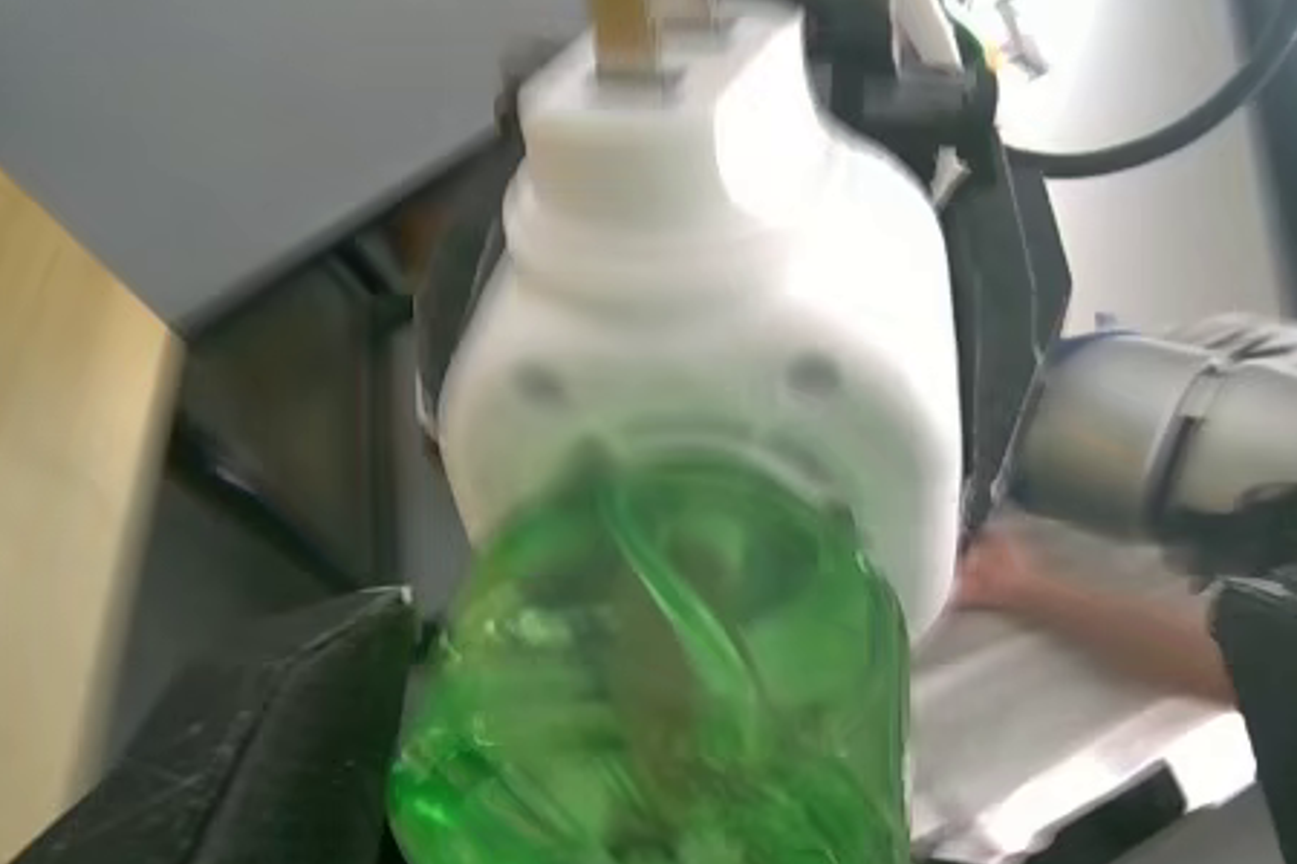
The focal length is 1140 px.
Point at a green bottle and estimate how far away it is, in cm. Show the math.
Position in the image: (651, 770)
Edge pixels: (414, 719), (905, 719)
Size in the image = 905 - 414 = 491 px
Actual size ≈ 3.9 cm
Depth = focal length * actual size / size in the image = 1140 * 3.9 / 491 = 9.1 cm
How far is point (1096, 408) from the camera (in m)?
0.319
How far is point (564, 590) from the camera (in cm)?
9.3
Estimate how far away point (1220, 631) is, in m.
0.102
